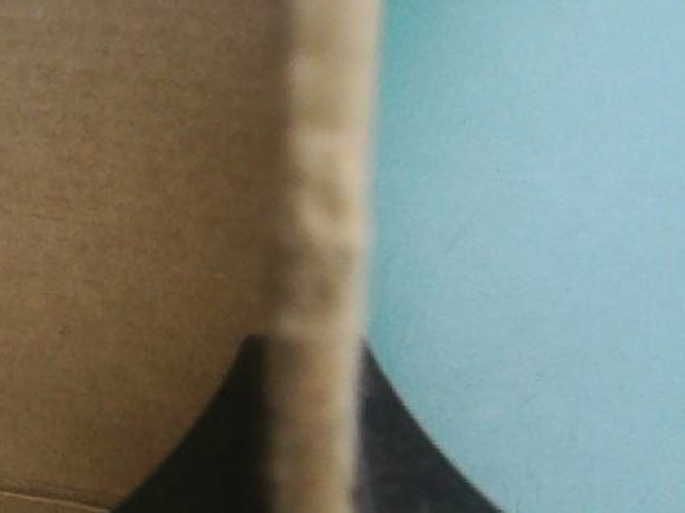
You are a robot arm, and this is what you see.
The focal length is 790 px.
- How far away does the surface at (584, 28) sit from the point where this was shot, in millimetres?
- 388 mm
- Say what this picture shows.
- It shows a close-up of a tan cardboard-like edge between a brown surface and a light blue surface, with dark gripper parts at the bottom.
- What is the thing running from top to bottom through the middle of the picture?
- It is a blurry, light tan edge that looks like the edge of a cardboard panel.
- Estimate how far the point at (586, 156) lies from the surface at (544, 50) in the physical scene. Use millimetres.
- 57 mm
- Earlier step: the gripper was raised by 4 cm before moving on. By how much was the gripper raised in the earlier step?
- By 4 cm.
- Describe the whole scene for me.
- A blurry tan strip, like a cardboard edge seen up close, runs down the middle of the view. To its left is a plain brown cardboard-like surface, and to its right is a plain light blue one. Dark, tapered shapes that look like the gripper come up from the bottom on both sides of the strip.
